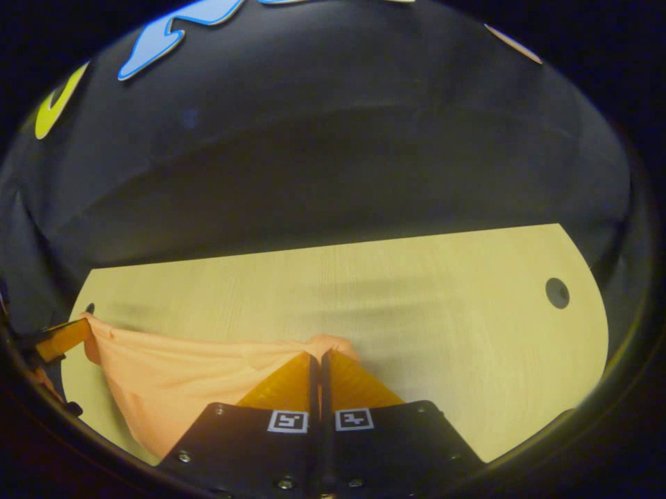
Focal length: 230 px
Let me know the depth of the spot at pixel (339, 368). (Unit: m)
0.111 m
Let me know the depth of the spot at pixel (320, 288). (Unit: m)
0.306 m
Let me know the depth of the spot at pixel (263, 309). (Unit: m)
0.289 m
